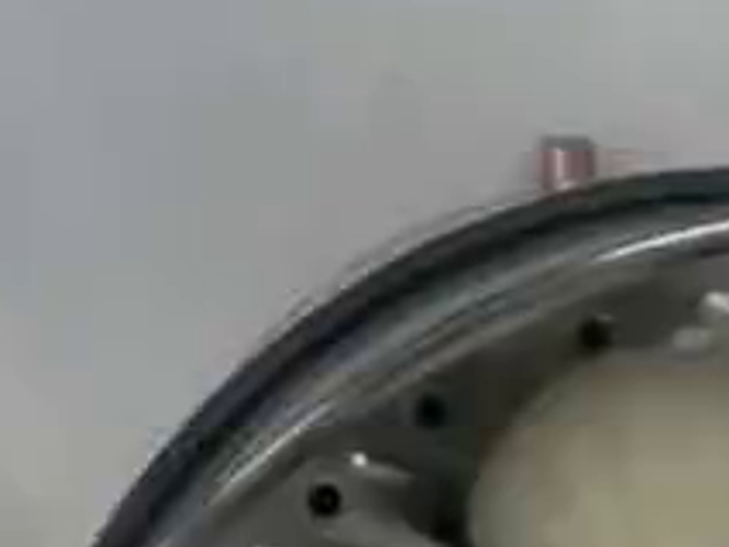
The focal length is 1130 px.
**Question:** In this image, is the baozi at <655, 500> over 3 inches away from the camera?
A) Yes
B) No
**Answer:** A) Yes

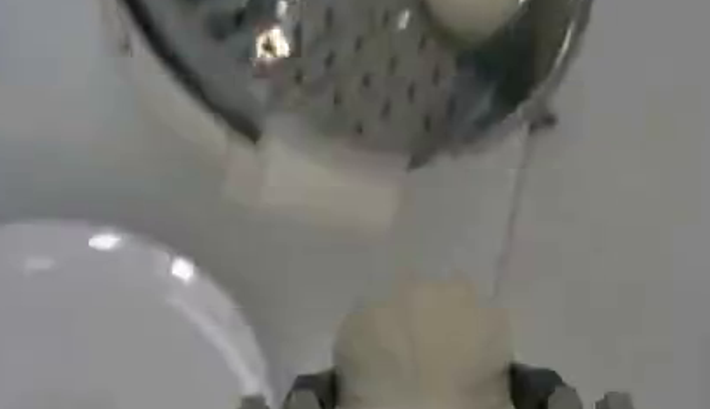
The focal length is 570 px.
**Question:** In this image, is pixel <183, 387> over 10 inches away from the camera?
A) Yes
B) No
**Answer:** A) Yes

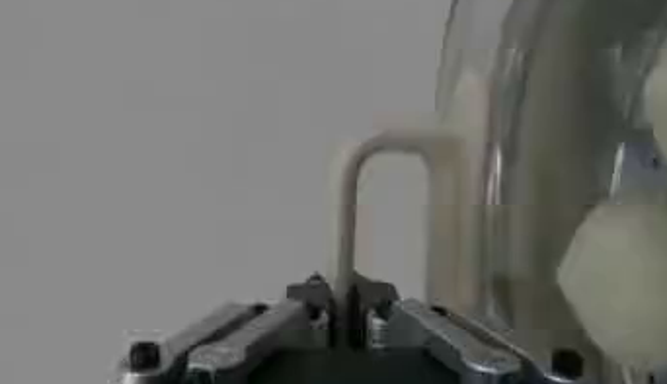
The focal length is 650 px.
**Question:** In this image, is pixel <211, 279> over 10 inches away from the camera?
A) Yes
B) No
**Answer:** A) Yes

